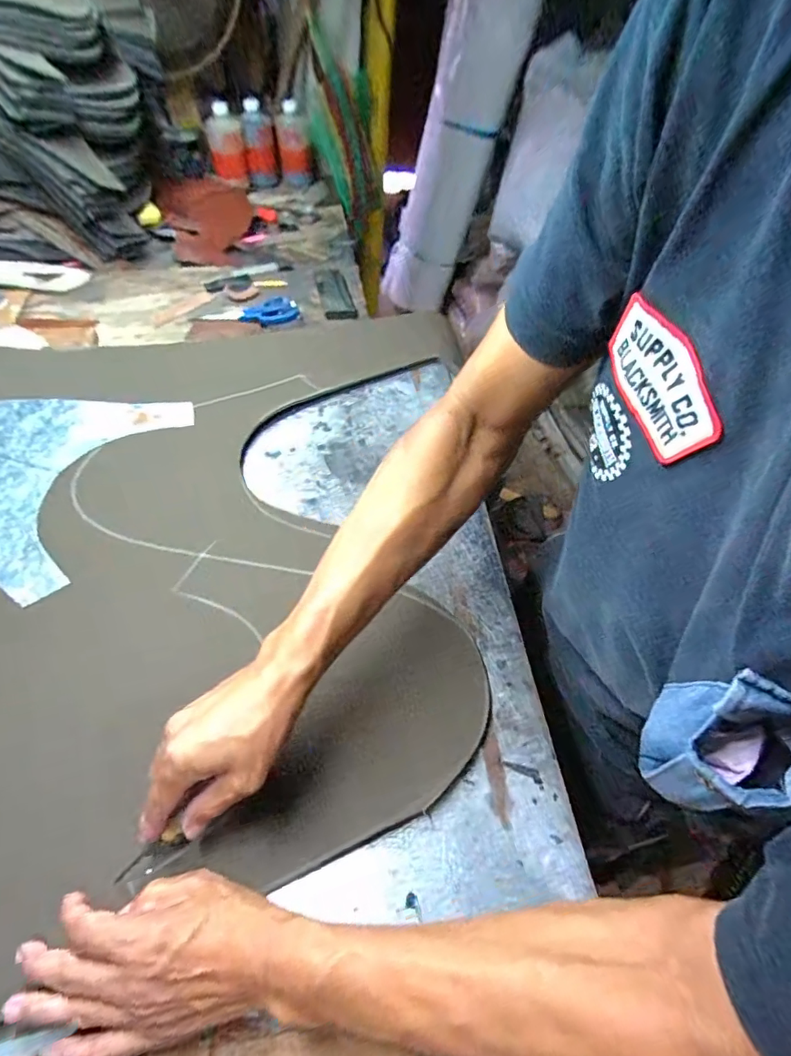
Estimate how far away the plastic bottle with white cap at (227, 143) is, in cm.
108.4
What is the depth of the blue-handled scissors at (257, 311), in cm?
80.7
